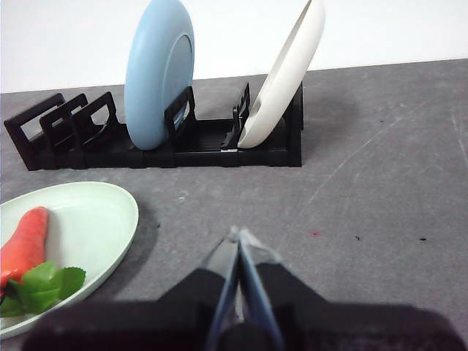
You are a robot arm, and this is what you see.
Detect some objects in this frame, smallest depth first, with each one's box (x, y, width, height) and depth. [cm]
1. orange toy carrot: [0, 207, 48, 83]; 28.0 cm
2. white plate: [238, 0, 87, 148]; 31.9 cm
3. white plate: [0, 182, 138, 157]; 34.9 cm
4. blue plate: [124, 0, 71, 150]; 36.6 cm
5. black dish rack: [4, 83, 299, 87]; 47.2 cm

